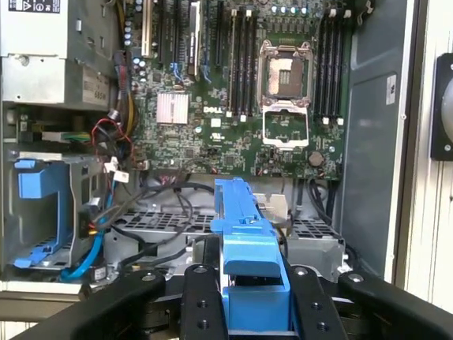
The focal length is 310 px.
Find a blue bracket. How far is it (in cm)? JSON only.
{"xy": [258, 308], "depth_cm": 9.4}
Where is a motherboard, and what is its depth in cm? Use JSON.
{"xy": [239, 67], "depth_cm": 43.8}
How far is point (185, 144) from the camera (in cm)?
45.0
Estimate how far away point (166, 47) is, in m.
0.439
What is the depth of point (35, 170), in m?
0.323
